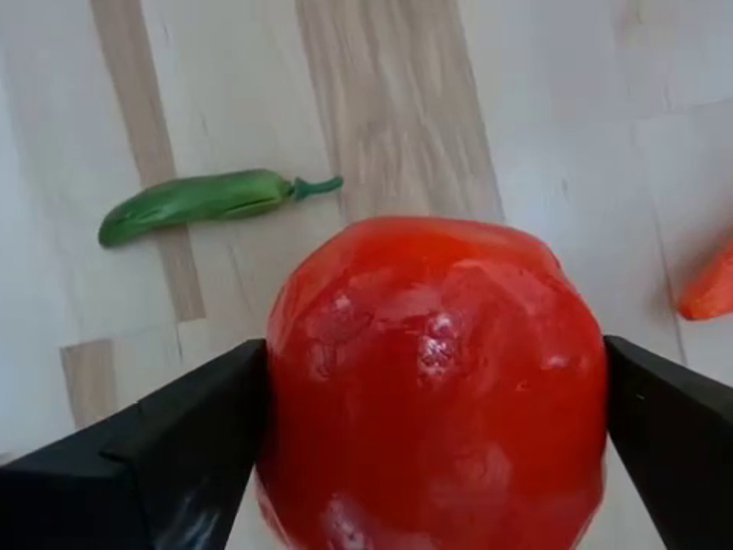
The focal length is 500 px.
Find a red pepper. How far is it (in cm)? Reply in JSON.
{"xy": [435, 445], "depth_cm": 7.7}
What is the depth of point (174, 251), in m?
0.13
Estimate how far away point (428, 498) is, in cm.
7.8
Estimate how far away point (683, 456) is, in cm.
7.8
